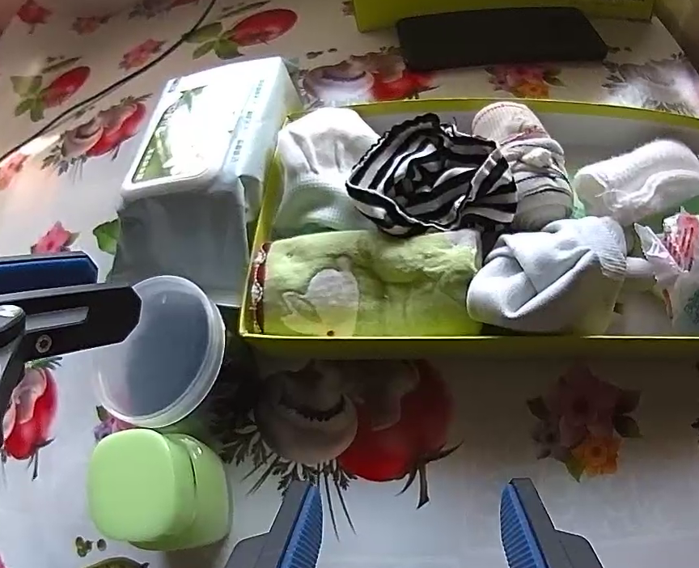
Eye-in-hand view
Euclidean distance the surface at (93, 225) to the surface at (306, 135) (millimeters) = 193
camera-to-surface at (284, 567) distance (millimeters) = 83
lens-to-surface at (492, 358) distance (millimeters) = 236
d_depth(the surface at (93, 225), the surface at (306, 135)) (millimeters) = 81
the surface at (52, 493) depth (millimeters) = 251
